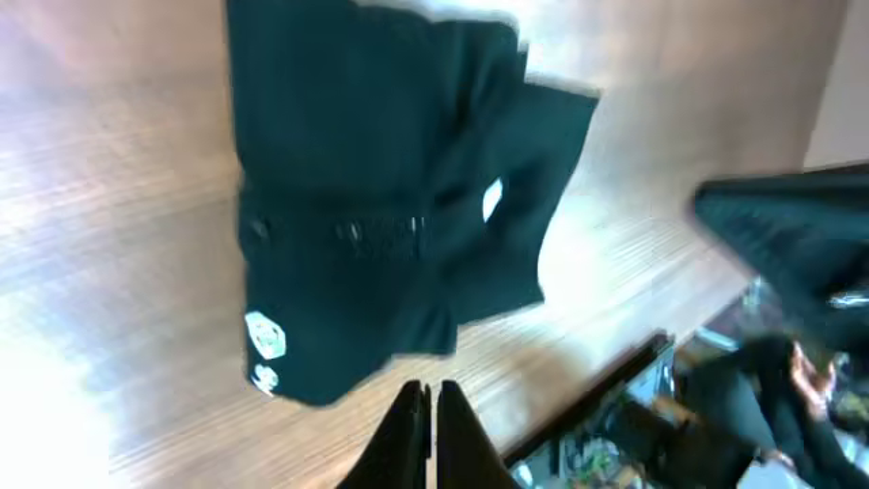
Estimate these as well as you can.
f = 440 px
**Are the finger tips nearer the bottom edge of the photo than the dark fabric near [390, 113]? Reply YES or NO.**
YES.

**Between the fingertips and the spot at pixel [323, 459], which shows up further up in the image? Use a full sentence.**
The fingertips are further up in the image.

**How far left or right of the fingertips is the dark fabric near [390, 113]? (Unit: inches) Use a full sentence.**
Measured sideways from the fingers, the position of the dark fabric near [390, 113] is 0.9 in to the left.

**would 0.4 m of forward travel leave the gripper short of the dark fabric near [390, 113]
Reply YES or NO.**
NO

